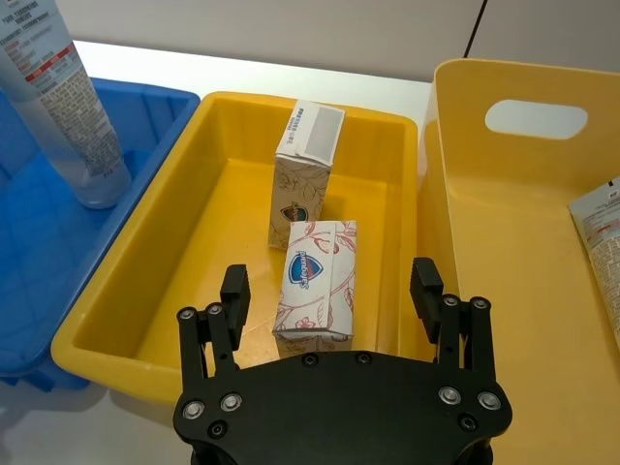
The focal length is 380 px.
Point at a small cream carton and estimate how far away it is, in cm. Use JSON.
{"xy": [306, 149], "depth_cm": 22.5}
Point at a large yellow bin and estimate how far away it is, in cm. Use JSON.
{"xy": [498, 232], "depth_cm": 33.1}
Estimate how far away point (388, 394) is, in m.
0.107
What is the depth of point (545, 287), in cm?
30.3
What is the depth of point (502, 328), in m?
0.280
